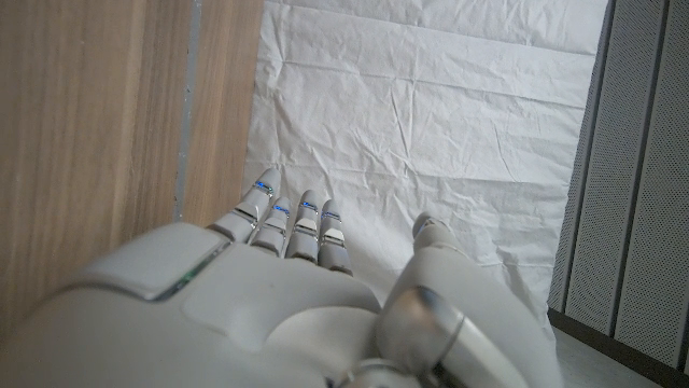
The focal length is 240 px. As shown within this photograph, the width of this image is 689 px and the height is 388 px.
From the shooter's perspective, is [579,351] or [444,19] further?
[579,351]

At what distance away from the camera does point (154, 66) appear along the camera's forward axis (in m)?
0.193

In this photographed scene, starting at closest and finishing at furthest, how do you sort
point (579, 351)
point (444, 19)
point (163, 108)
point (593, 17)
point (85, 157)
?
1. point (85, 157)
2. point (163, 108)
3. point (444, 19)
4. point (593, 17)
5. point (579, 351)

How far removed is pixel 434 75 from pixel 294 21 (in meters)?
0.334

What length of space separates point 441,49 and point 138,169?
2.049 ft

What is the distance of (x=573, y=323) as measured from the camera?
1224 mm

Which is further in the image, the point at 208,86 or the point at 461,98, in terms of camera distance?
the point at 461,98

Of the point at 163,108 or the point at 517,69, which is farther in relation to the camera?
the point at 517,69

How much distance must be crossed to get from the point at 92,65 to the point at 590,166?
5.793ft

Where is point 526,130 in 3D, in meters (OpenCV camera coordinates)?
(0.477, -0.162, 0.608)

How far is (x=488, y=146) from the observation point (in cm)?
59.3

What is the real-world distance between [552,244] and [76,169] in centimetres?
90.7

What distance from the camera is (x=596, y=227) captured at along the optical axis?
116.7cm

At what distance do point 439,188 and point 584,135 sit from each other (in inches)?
48.83

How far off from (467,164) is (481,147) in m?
0.055

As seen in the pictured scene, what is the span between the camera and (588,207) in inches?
47.31

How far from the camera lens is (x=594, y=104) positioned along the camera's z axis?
119.7cm

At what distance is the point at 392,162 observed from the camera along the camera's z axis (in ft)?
1.805

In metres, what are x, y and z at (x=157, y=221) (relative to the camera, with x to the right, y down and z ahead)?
(-0.171, 0.019, 0.224)

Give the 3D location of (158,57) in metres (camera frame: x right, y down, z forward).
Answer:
(-0.149, -0.108, 0.197)

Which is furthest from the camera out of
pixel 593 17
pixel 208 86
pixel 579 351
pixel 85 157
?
pixel 579 351

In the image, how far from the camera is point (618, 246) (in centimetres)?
108.7

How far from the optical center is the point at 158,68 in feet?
0.651
